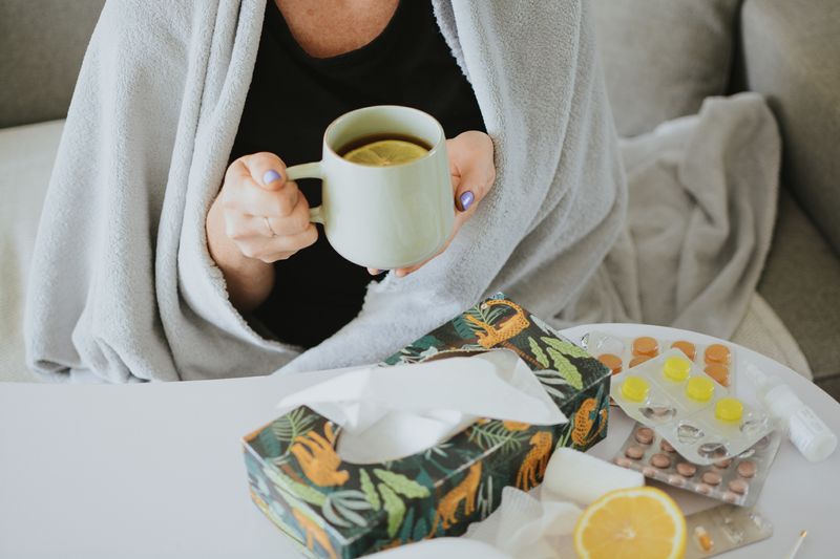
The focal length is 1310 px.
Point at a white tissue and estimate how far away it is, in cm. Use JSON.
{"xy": [418, 401], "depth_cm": 78.9}
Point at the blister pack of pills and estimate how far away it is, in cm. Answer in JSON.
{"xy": [694, 475], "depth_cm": 82.5}
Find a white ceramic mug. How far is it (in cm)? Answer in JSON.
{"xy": [384, 193], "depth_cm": 79.0}
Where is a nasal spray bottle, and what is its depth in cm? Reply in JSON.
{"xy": [794, 416], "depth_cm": 85.2}
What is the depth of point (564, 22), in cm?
106.5
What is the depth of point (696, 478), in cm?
82.4
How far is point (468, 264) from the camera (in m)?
1.04
